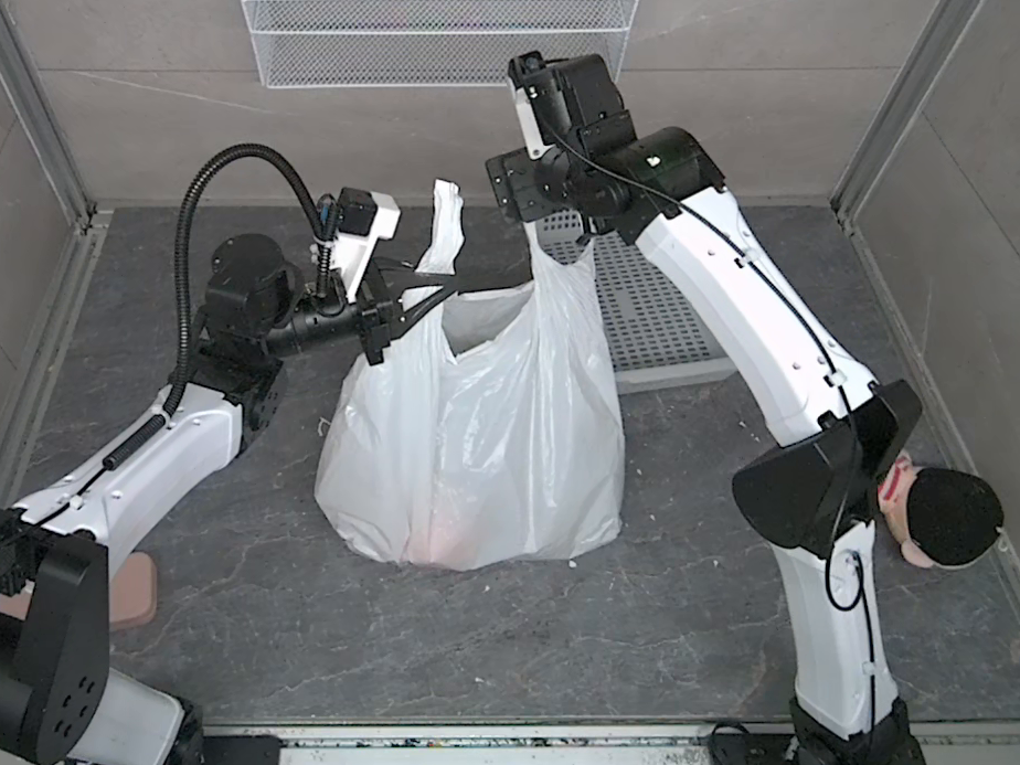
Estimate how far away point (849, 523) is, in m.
0.593
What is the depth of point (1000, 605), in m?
0.862
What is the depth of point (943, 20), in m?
1.013
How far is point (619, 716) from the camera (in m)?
0.795
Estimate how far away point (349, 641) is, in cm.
83.5
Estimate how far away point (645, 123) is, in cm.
114.7
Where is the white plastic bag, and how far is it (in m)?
(484, 428), 0.820 m
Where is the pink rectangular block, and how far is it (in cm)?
(135, 582), 85.3 cm
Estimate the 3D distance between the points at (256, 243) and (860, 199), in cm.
101.0
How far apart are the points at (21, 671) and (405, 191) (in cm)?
42.8
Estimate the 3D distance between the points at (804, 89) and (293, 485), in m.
0.861
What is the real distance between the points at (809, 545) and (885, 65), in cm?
78.2
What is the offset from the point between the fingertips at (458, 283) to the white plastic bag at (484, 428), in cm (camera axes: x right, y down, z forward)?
2.9, 14.9, 7.8
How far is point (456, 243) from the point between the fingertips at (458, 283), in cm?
5.2
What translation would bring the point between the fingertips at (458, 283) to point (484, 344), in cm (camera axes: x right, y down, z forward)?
2.9, 6.4, 7.7
